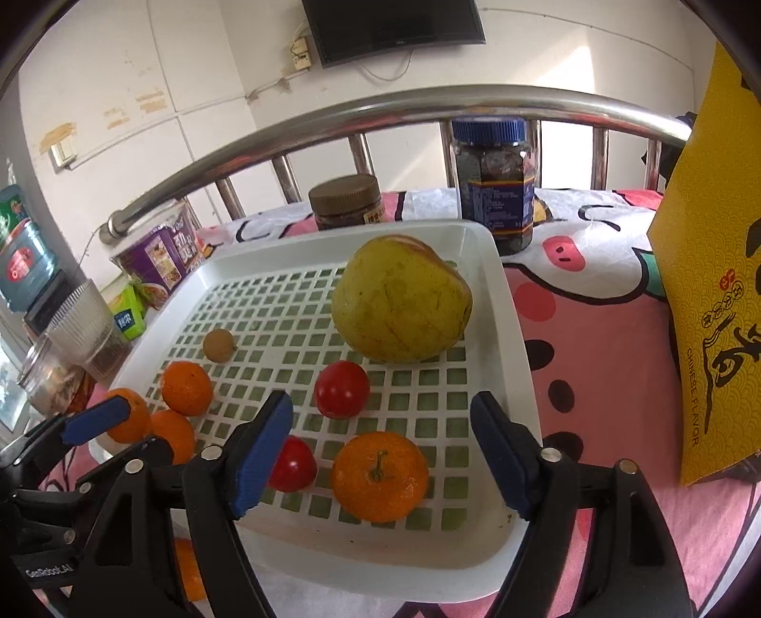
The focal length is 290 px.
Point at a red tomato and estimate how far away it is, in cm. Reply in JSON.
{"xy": [342, 387], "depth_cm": 13.8}
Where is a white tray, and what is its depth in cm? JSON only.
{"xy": [453, 550], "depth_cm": 8.9}
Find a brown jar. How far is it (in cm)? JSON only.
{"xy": [347, 200], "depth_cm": 24.8}
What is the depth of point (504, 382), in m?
0.120
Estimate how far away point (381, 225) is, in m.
0.246
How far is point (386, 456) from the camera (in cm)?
10.1
